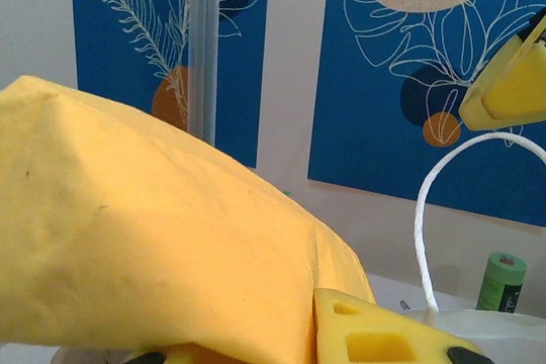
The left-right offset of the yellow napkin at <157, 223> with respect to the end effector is 3cm left.
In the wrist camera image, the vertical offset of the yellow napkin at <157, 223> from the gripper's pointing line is 3cm up.
